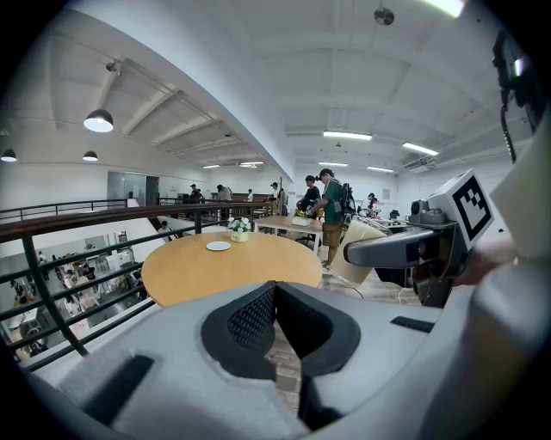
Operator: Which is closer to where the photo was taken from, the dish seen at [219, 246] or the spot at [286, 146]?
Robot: The dish seen at [219, 246].
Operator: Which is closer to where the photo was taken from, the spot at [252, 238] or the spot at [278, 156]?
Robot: The spot at [252, 238].
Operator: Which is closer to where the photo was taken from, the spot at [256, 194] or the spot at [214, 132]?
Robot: The spot at [214, 132].
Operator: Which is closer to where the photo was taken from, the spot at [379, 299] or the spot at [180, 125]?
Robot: The spot at [379, 299].
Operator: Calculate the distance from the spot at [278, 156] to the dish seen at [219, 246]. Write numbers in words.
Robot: Eleven feet.
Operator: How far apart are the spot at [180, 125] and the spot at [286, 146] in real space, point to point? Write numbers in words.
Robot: Thirteen feet.
